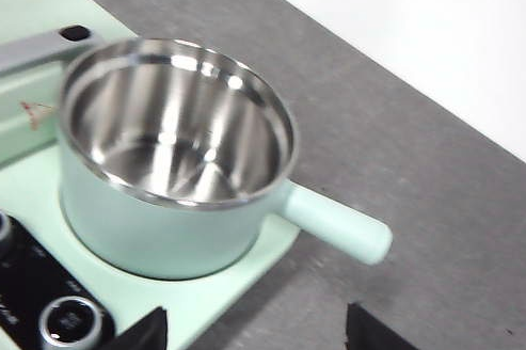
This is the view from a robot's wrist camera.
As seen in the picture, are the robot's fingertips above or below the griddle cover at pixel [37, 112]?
Below.

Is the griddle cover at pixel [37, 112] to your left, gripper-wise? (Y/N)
Y.

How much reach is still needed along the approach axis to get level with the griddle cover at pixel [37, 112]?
248mm.

